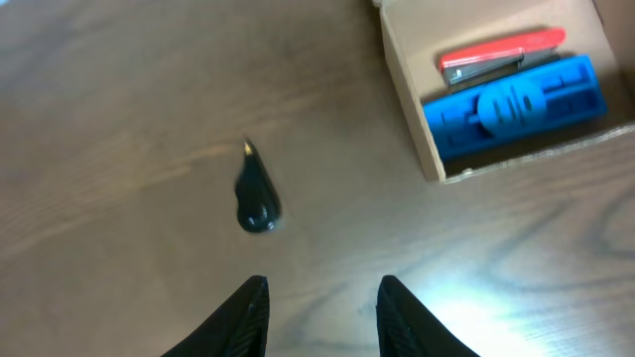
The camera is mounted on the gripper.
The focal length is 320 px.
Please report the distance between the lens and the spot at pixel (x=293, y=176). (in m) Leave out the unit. 0.347
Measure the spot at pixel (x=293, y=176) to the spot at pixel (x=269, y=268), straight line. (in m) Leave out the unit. 0.103
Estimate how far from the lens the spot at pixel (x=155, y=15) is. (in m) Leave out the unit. 0.397
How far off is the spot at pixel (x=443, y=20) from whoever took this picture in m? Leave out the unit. 0.277
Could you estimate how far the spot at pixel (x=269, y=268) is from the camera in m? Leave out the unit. 0.349
